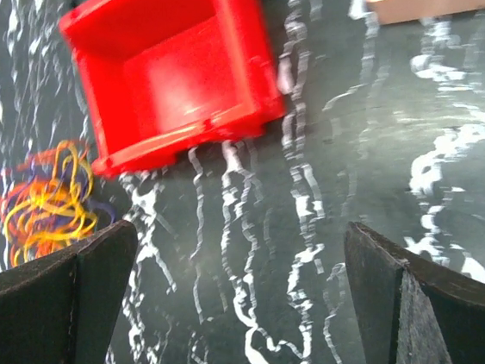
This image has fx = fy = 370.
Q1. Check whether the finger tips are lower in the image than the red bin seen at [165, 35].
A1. Yes.

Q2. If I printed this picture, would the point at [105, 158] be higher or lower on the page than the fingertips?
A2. Higher.

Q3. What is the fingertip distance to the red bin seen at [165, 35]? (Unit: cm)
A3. 24.0 centimeters.

